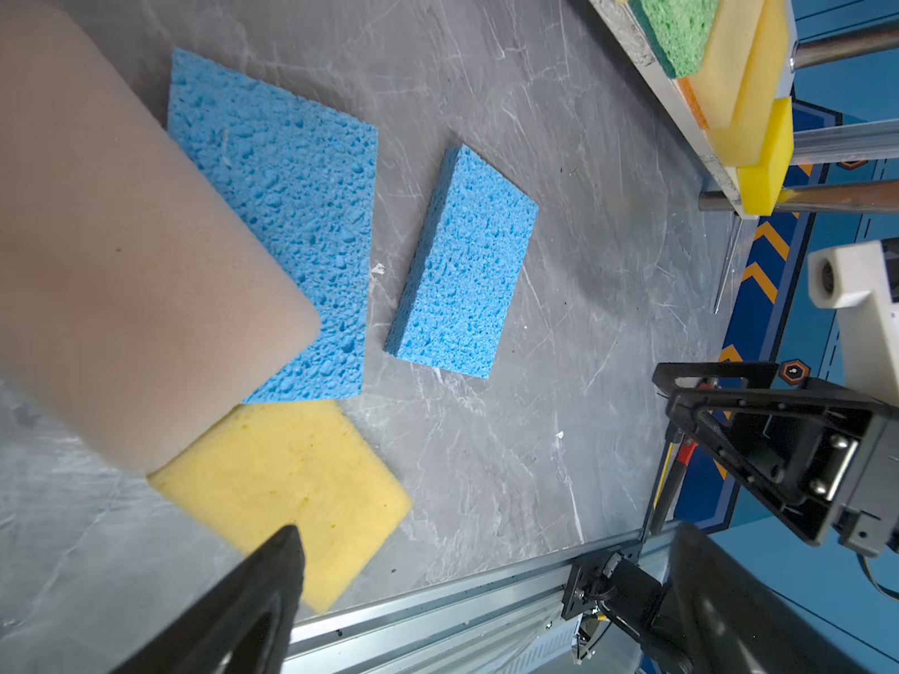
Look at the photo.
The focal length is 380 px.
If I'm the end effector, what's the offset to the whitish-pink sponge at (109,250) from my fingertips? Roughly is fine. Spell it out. Left: eleven centimetres, up: six centimetres, forward: five centimetres
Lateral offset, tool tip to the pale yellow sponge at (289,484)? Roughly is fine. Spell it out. Left: nine centimetres
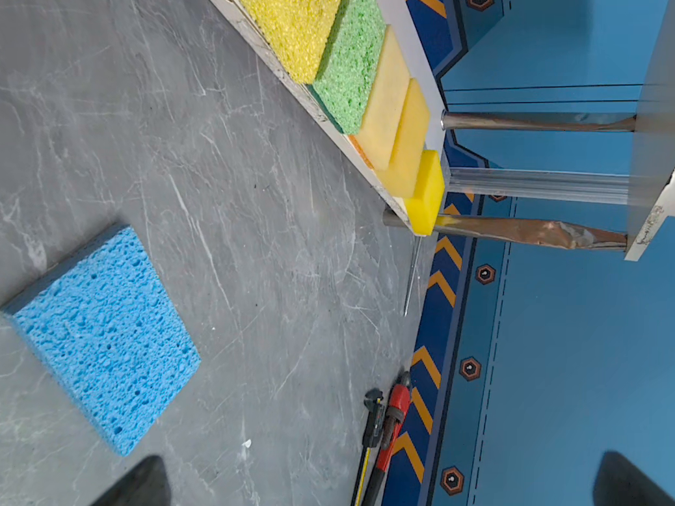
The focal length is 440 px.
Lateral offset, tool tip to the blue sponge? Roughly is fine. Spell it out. Left: seventeen centimetres
